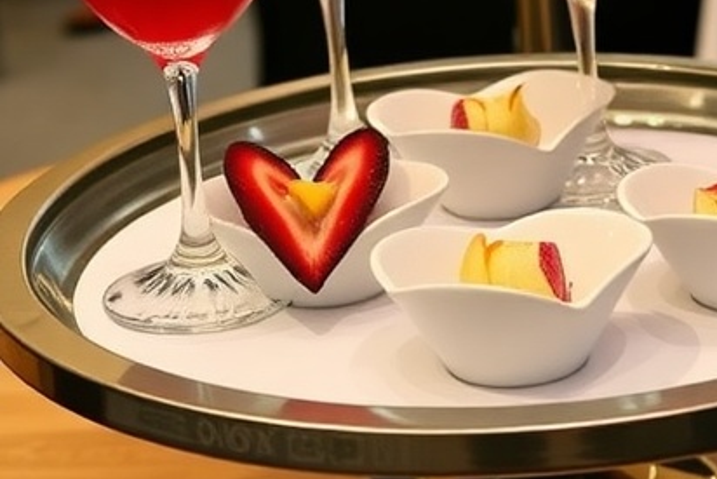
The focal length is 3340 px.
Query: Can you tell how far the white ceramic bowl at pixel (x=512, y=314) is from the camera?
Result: 1.043 meters
